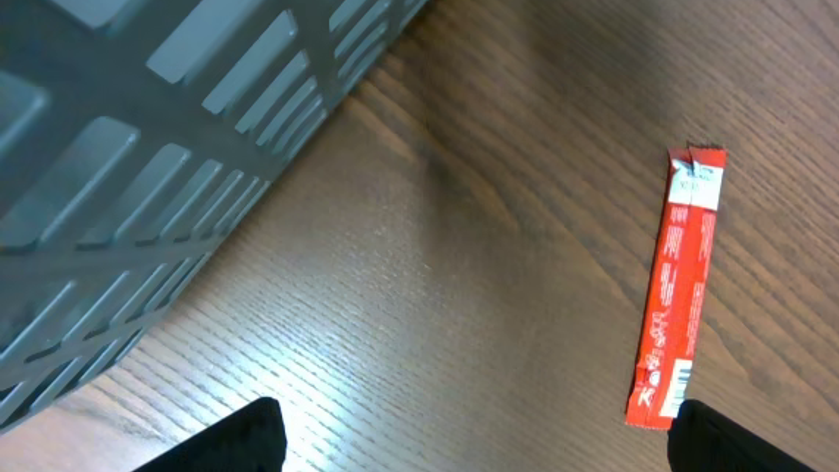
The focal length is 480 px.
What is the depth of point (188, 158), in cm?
11.7
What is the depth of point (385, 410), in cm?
24.7
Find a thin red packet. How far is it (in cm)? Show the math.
Location: (697, 162)
Opposite edges: (652, 428), (699, 147)
Apparent span = √((699 - 652)² + (428 - 147)²) = 285 px
True span ≈ 15.8 cm
Depth = focal length × true span / apparent span = 480 × 15.8 / 285 = 26.6 cm
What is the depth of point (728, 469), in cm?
7.4
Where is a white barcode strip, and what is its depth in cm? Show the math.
Location: (683, 365)
Opposite edges: (669, 414), (685, 359)
Apparent span = √((685 - 669)² + (414 - 359)²) = 57 px
True span ≈ 3.2 cm
Depth = focal length × true span / apparent span = 480 × 3.2 / 57 = 26.9 cm
